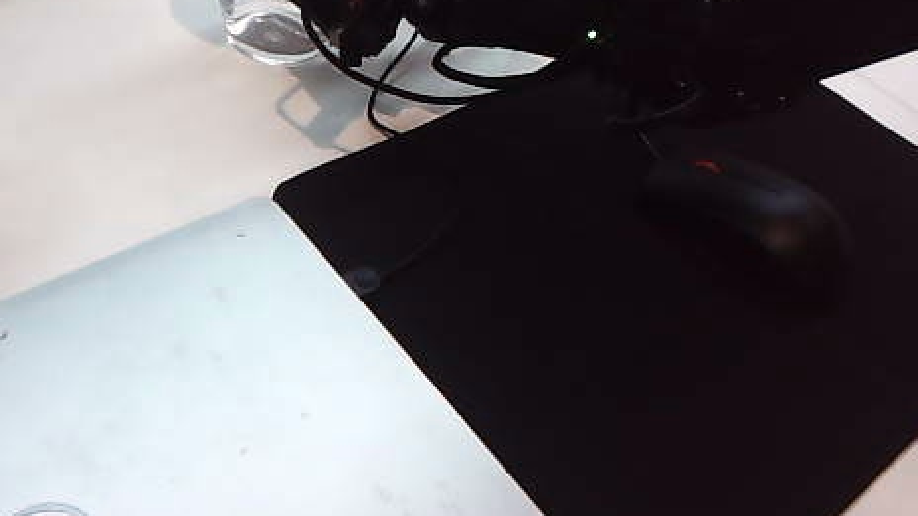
Along the image's horizontal, which way should someone push the black mouse to move it toward the laptop, left or right?
left
If this photo were rotated 90 degrees counterclockwise, would the laptop be above or below the black mouse?
below
